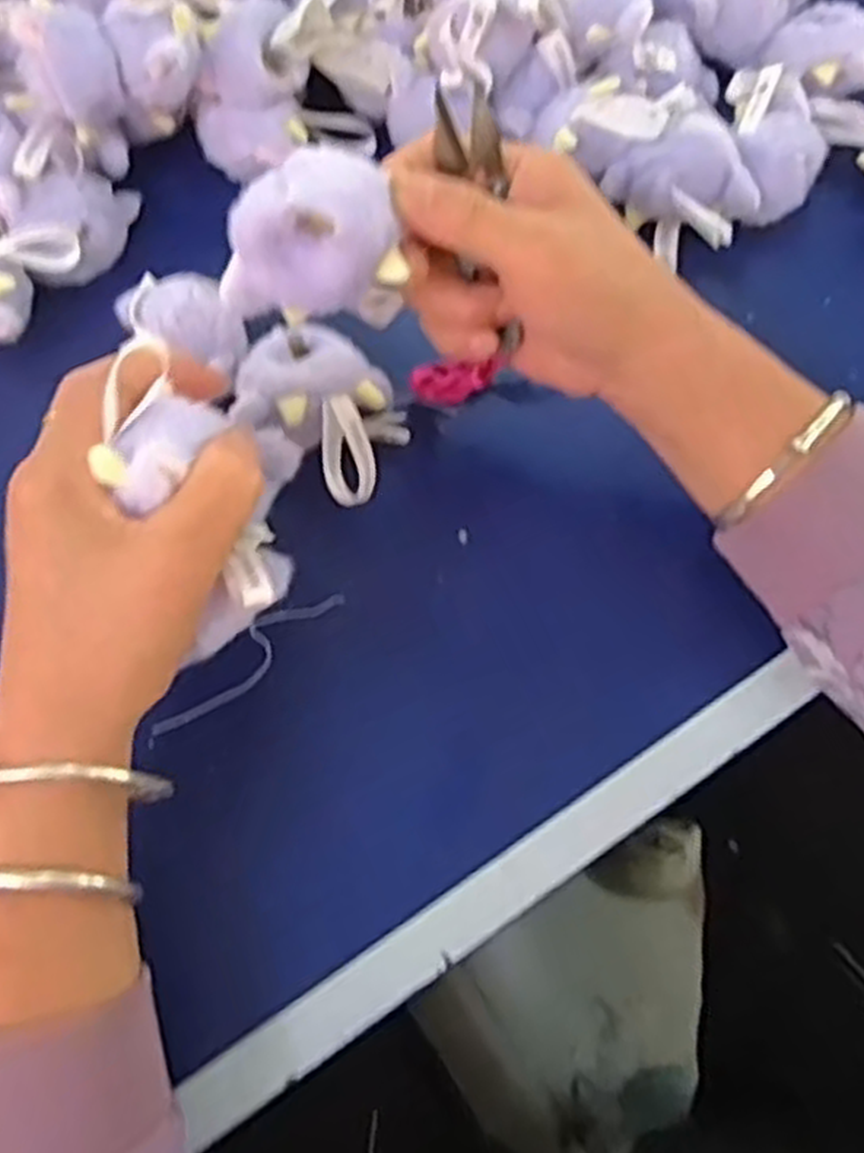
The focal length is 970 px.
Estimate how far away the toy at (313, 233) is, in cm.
34.3
